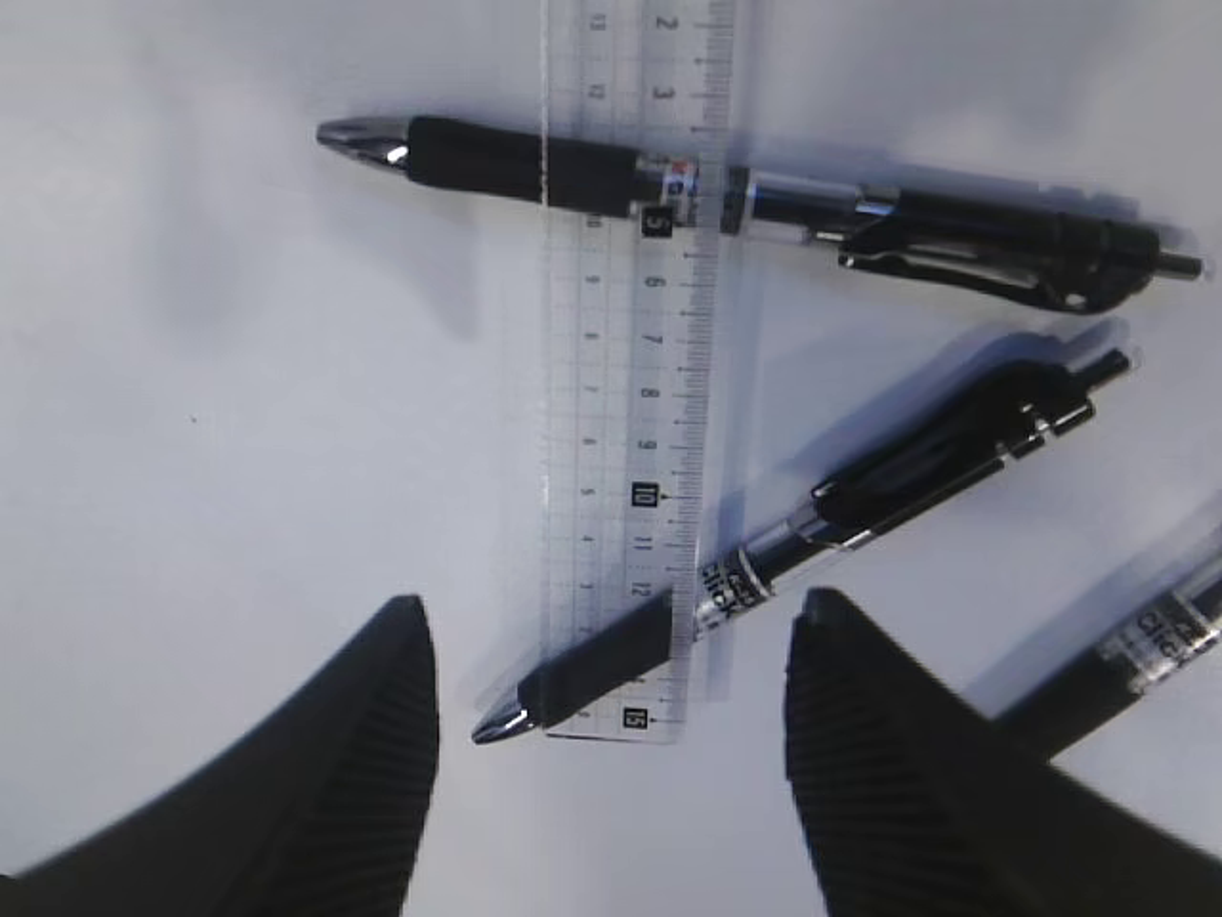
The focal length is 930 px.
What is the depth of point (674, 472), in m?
0.181
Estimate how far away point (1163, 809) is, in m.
0.202
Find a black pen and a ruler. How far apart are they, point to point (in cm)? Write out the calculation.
Black pen: at (1169, 631), depth ≈ 17.6 cm
Ruler: at (634, 67), depth ≈ 15.7 cm
Gap in the image plane ≈ 14.0 cm
Depth gap = 17.6 - 15.7 = 1.9 cm
Straight-line distance = sqrt(gap in the image plane^2 + depth gap^2) = sqrt(14.0^2 + 1.9^2) = 14.1 cm
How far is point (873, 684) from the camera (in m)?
0.091
